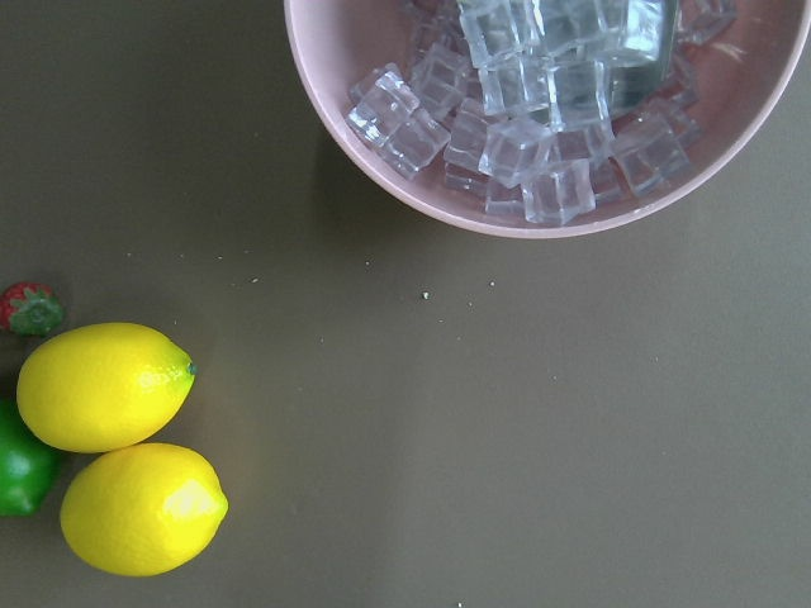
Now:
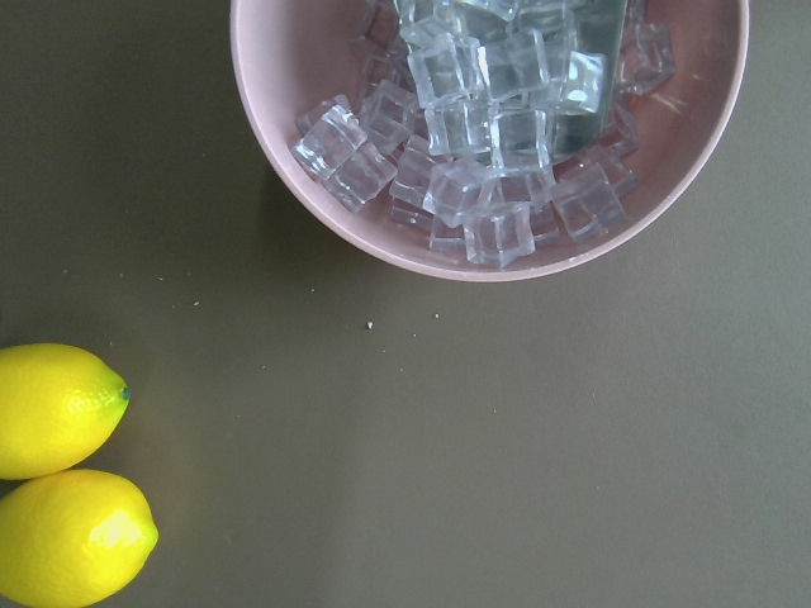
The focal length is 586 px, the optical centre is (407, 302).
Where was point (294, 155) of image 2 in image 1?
[348, 123]
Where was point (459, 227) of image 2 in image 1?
[517, 187]
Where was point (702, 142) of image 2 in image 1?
[771, 85]
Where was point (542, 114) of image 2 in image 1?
[601, 65]
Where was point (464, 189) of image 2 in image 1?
[521, 146]
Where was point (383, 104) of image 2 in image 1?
[434, 68]
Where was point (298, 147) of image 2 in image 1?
[352, 116]
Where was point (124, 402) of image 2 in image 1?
[191, 376]
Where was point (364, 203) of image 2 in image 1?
[418, 170]
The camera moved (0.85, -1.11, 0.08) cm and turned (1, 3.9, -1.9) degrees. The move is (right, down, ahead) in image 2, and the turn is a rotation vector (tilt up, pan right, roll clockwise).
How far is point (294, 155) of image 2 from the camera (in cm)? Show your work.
Same point in image 1: (348, 123)
Lens distortion: small
Corrected for the turn = (348, 123) rotated by (-1, -3.9, 1.9) degrees = (314, 130)
Disparity in y = 130 - 155 = -25 px
Pixels from centre = 130 - 302 = -172 px
Depth = (focal length * move down - pixels from centre * move ahead) / disparity = (586 * (-1.11) - (-172) * 0.08) / (-25) = (-650.46 - (-13.76)) / (-25) = -636.7 / (-25) = 25.5 cm
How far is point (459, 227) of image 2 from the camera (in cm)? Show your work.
Same point in image 1: (517, 187)
Lens distortion: small
Corrected for the turn = (517, 187) rotated by (-1, -3.9, 1.9) degrees = (479, 202)
Disparity in y = 202 - 227 = -25 px
Pixels from centre = 202 - 302 = -100 px
Depth = (focal length * move down - pixels from centre * move ahead) / disparity = (586 * (-1.11) - (-100) * 0.08) / (-25) = (-650.46 - (-8)) / (-25) = -642.46 / (-25) = 25.7 cm
